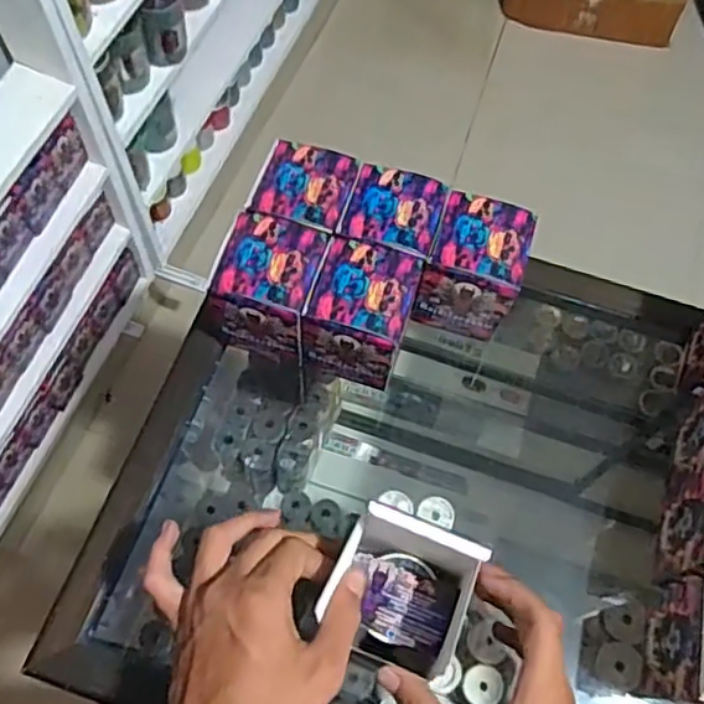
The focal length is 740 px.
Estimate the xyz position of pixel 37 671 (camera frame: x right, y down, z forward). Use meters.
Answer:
(-0.214, 0.217, 0.502)

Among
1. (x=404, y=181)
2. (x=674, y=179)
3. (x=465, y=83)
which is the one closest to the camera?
(x=404, y=181)

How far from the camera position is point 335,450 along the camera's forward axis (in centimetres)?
115.6

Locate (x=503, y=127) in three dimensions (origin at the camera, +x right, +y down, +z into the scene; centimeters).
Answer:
(44.1, -65.4, 214.5)

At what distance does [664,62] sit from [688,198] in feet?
1.452

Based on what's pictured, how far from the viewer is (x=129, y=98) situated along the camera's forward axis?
3.562 feet

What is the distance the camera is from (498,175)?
224.6cm

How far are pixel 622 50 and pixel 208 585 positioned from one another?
2.073m

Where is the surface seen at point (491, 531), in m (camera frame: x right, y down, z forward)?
(0.213, 0.273, 1.124)

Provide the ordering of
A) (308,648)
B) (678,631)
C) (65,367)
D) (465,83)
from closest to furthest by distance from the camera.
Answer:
(308,648) → (678,631) → (65,367) → (465,83)

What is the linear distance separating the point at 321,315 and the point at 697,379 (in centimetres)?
30.1

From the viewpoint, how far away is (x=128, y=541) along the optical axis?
0.545 metres

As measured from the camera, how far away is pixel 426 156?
1879 millimetres

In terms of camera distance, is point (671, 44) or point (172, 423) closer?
point (172, 423)

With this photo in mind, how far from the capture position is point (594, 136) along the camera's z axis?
220.0 cm

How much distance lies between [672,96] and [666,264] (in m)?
0.532

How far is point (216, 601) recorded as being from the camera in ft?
1.313

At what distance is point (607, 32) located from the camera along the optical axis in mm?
1970

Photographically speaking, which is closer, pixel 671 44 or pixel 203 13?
pixel 203 13

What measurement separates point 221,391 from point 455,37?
4.899 ft

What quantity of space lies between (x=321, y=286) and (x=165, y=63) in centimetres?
74.9

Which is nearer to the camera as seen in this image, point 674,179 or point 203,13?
point 203,13

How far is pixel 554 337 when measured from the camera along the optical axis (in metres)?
1.212
